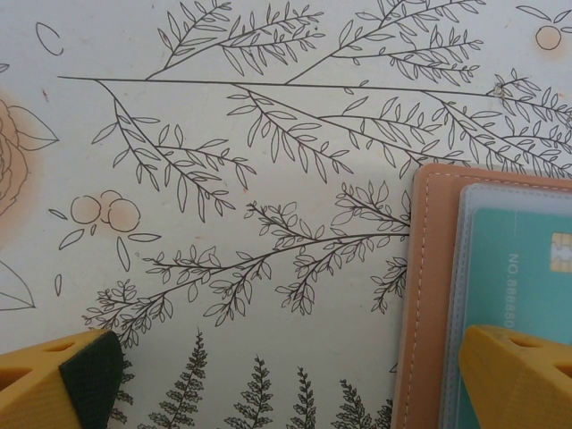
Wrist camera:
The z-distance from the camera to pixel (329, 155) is 10cm.
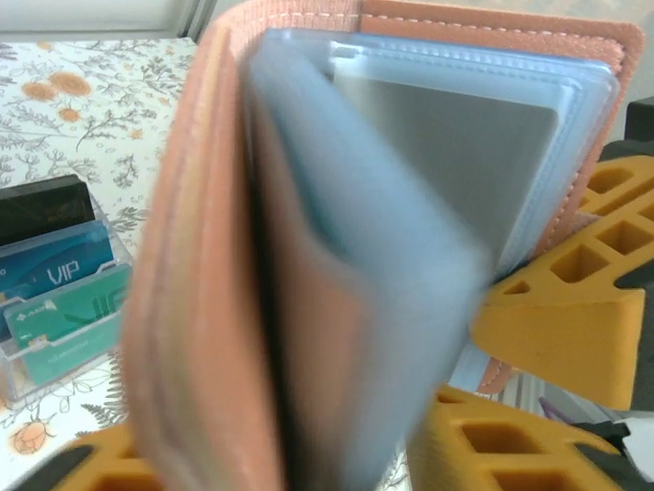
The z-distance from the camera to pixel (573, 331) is 9cm.
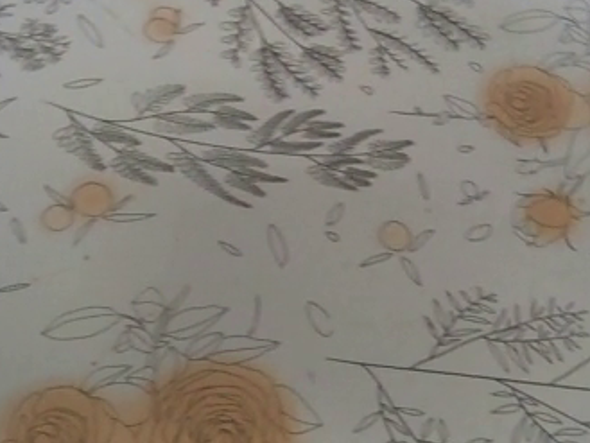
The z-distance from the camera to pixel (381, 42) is 23cm.
